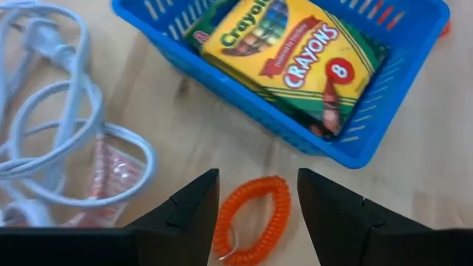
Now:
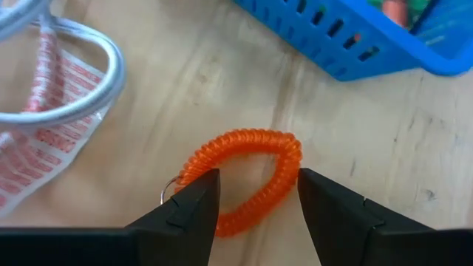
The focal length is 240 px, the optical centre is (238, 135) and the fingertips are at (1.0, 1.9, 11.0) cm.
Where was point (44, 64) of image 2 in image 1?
[101, 160]
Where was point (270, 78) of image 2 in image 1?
[257, 152]
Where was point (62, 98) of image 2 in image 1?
[114, 183]
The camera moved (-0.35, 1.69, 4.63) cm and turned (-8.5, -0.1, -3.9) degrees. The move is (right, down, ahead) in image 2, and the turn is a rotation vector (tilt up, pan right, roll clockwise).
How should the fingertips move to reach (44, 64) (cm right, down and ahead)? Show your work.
Match in image 1: (101, 160)
Lens distortion: small
Corrected for the turn = (101, 160) rotated by (8.5, 0.1, 3.9) degrees = (102, 115)
Disparity in x = 102 - 44 = 58 px
Pixels from centre = 102 - 238 = -136 px
Depth = (focal length · move right - pixels from centre · move ahead) / disparity = (240 · (-0.35) - (-136) · 4.63) / 58 = (-84 - (-629.68)) / 58 = 545.68 / 58 = 9.4 cm
Right of the camera = (x - centre x) · depth / focal length = (44 - 238) · 9.4 / 240 = -7.6 cm
Down from the camera = (y - centre y) · depth / focal length = (64 - 135) · 9.4 / 240 = -2.8 cm
From the fingertips = (right, down, depth) - fingertips = (-7.6, -2.8, 9.4) - (1.0, 1.9, 11.0) = (-8.6, -4.7, -1.6) cm
Between the fingers? no
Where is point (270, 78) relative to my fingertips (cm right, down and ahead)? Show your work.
Match in image 1: (257, 152)
Lens distortion: small
Corrected for the turn = (257, 152) rotated by (8.5, 0.1, 3.9) degrees = (257, 118)
Disparity in y = 118 - 78 = 40 px
Pixels from centre = 118 - 135 = -17 px
Depth = (focal length · move down - pixels from centre · move ahead) / disparity = (240 · 1.69 - (-17) · 4.63) / 40 = (405.6 - (-78.71)) / 40 = 484.31 / 40 = 12.1 cm
Right of the camera = (x - centre x) · depth / focal length = (270 - 238) · 12.1 / 240 = 1.6 cm
Down from the camera = (y - centre y) · depth / focal length = (78 - 135) · 12.1 / 240 = -2.9 cm
From the fingertips = (right, down, depth) - fingertips = (1.6, -2.9, 12.1) - (1.0, 1.9, 11.0) = (0.6, -4.8, 1.1) cm
Between the fingers? no
